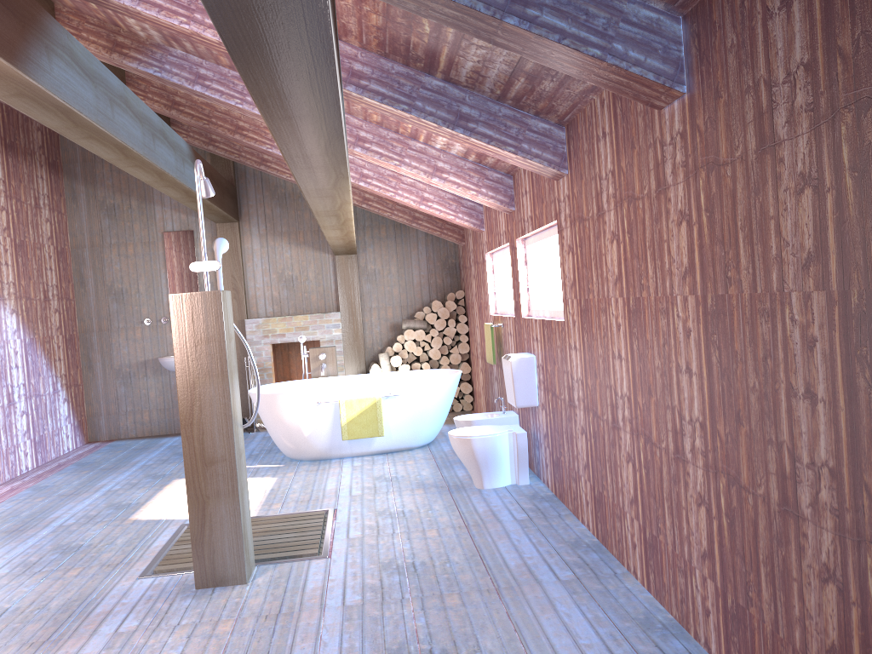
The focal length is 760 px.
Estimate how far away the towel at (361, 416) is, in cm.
654.1
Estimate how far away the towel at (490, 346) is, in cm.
675.1
